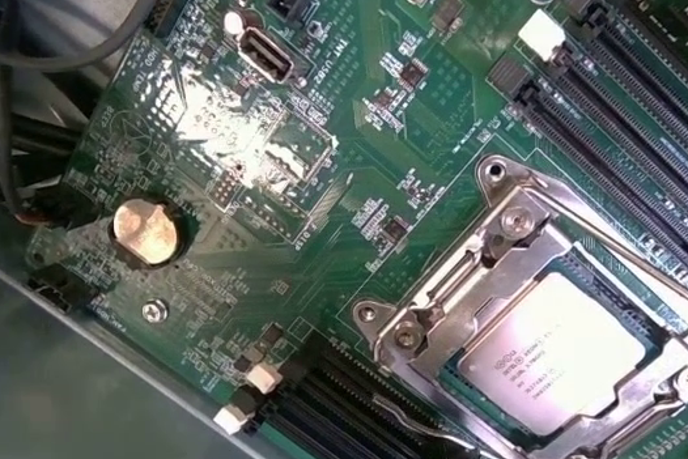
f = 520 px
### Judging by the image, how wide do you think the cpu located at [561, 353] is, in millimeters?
43 millimeters.

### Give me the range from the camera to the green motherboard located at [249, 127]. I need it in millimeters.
142 millimeters.

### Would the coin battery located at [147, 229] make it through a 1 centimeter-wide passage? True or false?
False.

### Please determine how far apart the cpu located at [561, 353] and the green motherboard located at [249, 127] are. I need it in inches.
4 inches.

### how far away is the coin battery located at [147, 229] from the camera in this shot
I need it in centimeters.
15 centimeters.

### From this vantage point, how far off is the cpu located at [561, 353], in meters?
0.15 meters.

